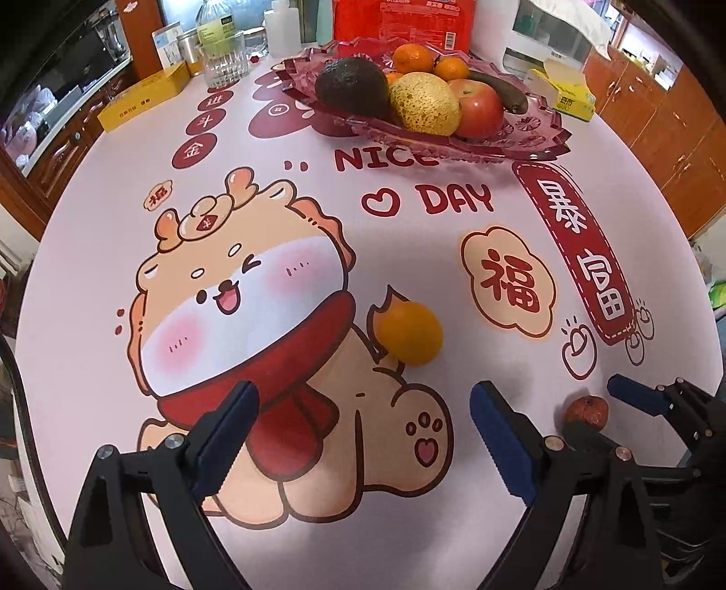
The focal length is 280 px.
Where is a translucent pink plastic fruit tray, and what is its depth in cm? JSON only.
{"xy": [533, 136], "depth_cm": 19.0}
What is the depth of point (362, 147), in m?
0.226
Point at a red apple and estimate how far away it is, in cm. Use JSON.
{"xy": [482, 111], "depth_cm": 19.1}
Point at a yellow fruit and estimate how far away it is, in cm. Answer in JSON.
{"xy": [424, 103], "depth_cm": 17.4}
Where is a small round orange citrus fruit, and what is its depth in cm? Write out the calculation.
Pixel: (409, 330)
Endpoints: (390, 353), (431, 312)
Apparent size = √((431 - 390)² + (353 - 312)²) = 58 px
True size ≈ 3.0 cm
Depth = focal length · true size / apparent size = 280 · 3.0 / 58 = 14.5 cm
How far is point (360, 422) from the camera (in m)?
0.145
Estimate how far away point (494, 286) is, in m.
0.179
